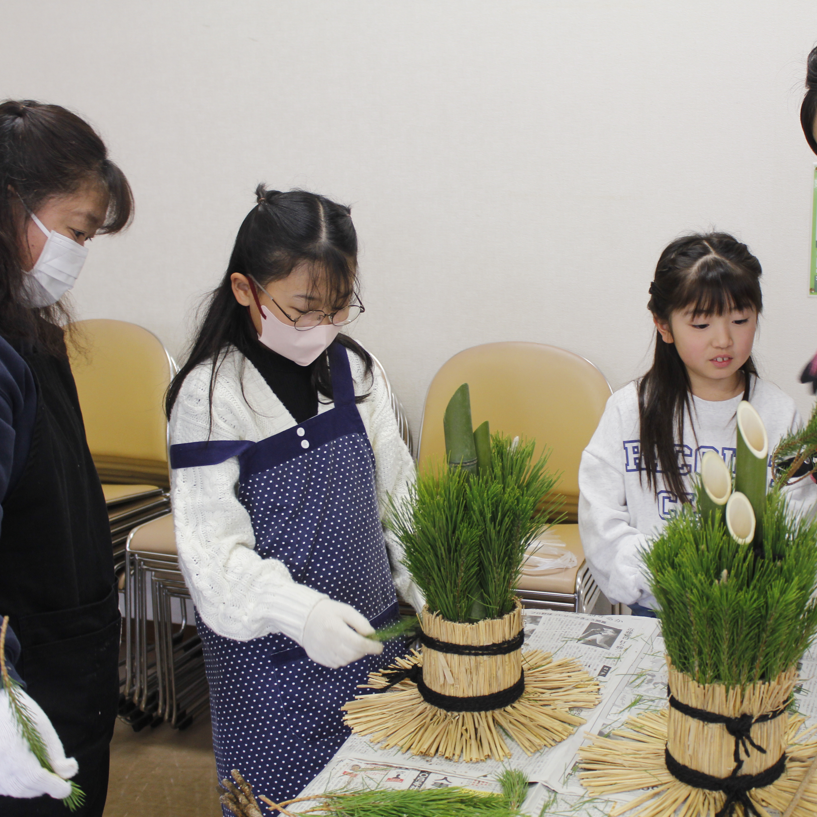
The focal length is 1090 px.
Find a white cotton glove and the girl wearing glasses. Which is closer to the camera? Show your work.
White cotton glove: pixel (14, 752), depth ~ 105.4 cm
Girl wearing glasses: pixel (284, 494), depth ~ 141.1 cm
Comparison: 105.4 < 141.1
Answer: white cotton glove
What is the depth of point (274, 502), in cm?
140.8
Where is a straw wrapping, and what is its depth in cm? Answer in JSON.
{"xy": [471, 700], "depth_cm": 113.0}
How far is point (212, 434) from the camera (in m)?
1.381
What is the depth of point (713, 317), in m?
1.602
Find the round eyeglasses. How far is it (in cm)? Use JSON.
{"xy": [318, 314], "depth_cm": 143.8}
